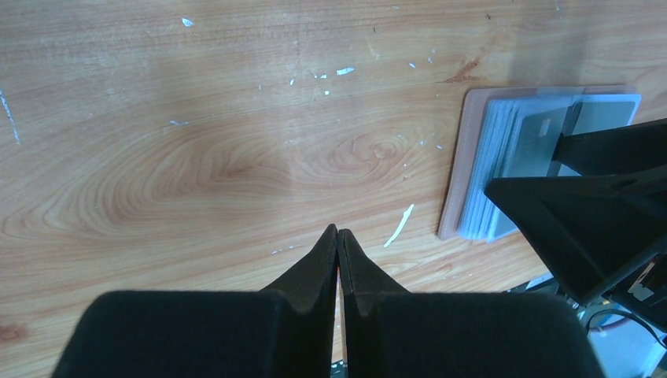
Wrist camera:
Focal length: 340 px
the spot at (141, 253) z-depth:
16 cm
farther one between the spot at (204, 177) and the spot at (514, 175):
the spot at (514, 175)
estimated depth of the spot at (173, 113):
14 cm
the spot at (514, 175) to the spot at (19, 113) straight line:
25 cm
